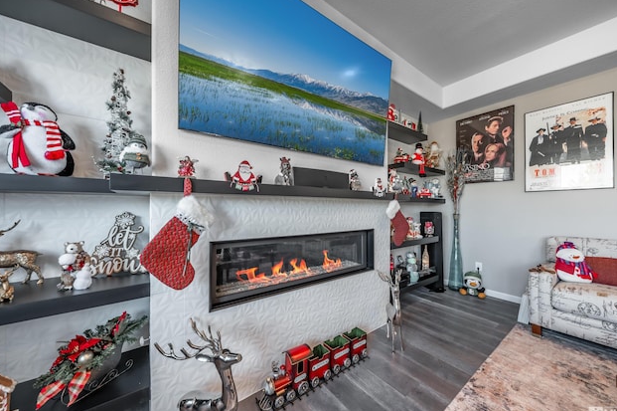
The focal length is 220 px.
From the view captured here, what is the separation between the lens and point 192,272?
1.19 metres

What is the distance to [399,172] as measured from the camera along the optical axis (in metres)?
3.31

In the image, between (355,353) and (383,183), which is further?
(383,183)

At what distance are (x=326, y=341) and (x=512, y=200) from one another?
2.97m

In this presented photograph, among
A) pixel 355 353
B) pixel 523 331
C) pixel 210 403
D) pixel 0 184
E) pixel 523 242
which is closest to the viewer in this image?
pixel 0 184

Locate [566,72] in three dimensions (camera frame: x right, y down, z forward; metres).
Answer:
(2.71, -1.40, 2.31)

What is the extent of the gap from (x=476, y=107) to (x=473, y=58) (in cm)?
82

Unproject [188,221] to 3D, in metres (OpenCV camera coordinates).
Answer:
(-0.63, 0.08, 1.17)

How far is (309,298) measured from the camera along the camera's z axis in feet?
5.71

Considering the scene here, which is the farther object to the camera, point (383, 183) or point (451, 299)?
point (451, 299)

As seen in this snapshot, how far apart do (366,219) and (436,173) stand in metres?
1.82

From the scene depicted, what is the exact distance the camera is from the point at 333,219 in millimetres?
1940

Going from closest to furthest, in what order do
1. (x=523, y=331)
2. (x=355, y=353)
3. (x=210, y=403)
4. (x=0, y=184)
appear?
1. (x=0, y=184)
2. (x=210, y=403)
3. (x=355, y=353)
4. (x=523, y=331)

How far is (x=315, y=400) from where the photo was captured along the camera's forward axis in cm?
141

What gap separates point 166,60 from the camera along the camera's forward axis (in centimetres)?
125

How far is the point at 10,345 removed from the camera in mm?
1093

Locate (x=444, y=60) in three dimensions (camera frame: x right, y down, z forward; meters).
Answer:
(1.60, -1.70, 2.59)

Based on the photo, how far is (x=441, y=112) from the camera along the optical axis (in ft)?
10.8

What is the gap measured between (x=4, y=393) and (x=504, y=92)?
181 inches

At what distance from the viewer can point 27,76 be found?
3.72 ft

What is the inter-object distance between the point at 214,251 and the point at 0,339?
1.00m

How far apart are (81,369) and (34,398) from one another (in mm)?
292

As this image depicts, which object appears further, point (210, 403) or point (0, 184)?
point (210, 403)
